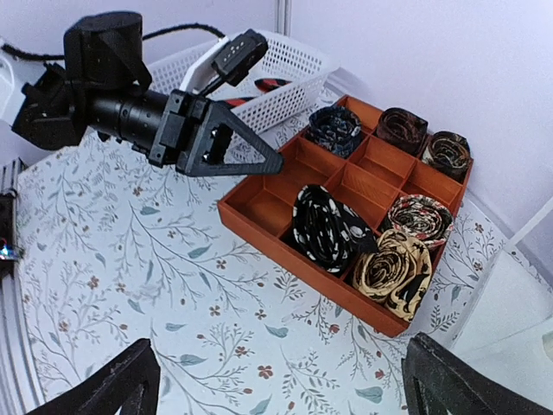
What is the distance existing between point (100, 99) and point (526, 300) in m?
0.563

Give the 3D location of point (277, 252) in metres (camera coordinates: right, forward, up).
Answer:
(0.000, 0.346, -0.055)

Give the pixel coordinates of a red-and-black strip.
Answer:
(270, 84)

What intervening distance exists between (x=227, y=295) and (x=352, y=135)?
0.927 ft

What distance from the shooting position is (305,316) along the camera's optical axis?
328 millimetres

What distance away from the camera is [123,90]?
0.774 feet

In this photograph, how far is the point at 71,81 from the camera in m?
0.204

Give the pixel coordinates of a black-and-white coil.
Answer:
(324, 226)

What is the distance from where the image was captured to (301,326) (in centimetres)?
32.2

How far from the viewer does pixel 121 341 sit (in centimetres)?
29.7

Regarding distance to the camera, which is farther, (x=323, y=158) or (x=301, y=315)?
(x=323, y=158)

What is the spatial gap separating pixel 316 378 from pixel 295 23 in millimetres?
743

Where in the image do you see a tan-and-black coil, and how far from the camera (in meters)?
(396,272), 0.300 meters

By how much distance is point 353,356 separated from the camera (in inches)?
11.74

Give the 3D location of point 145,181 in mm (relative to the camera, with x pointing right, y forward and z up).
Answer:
(-218, 451, 40)

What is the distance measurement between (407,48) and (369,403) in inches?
21.53

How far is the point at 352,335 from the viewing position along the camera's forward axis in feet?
1.032

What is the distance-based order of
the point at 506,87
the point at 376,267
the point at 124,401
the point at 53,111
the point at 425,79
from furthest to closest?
the point at 425,79 > the point at 506,87 > the point at 376,267 > the point at 53,111 > the point at 124,401

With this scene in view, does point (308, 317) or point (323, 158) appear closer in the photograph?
point (308, 317)

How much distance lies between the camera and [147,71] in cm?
23.3
